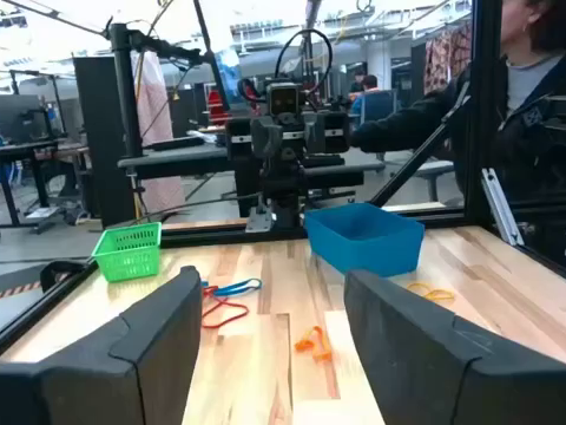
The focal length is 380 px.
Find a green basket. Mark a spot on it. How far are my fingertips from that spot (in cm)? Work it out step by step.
Where the fingertips would meet: pixel (275, 283), depth ≈ 11.0 cm
Green basket: pixel (120, 263), depth ≈ 63.9 cm
Ahead = object depth - fingertip depth = 63.9 - 11.0 = 52.9 cm
Right of the fingertips ≈ -21.0 cm
Down from the fingertips ≈ 6.1 cm
Distance = sqrt(ahead^2 + right^2 + down^2) = sqrt(52.9^2 + (-21.0)^2 + 6.1^2) = 57.2 cm
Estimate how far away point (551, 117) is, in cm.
69.2
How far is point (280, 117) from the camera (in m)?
0.599
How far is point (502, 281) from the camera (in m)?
0.503
